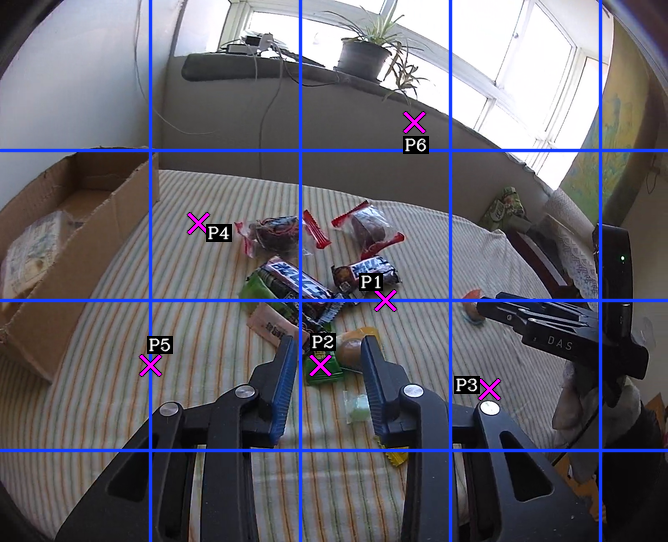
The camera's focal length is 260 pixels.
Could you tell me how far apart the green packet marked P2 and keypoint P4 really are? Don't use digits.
Nineteen centimetres
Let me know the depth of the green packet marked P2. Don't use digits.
Seventeen centimetres
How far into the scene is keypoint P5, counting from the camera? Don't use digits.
Thirteen centimetres
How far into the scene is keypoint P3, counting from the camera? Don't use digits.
Nineteen centimetres
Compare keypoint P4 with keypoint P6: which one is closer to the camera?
Keypoint P4
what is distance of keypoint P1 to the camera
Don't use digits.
Twenty-four centimetres
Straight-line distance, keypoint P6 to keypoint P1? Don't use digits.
Sixty-two centimetres
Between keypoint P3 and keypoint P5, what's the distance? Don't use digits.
Twenty-eight centimetres
